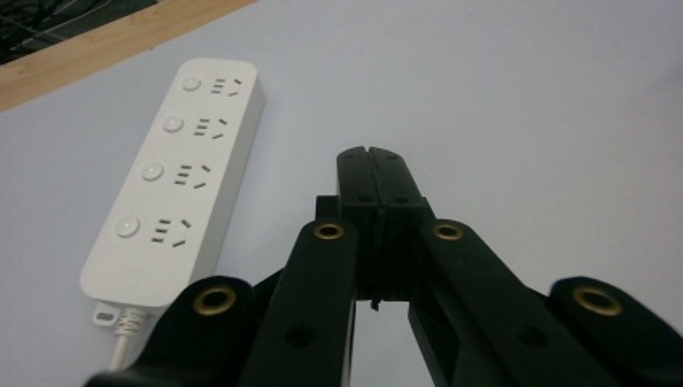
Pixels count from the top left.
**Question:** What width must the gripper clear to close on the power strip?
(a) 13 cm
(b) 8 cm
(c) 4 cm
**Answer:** b

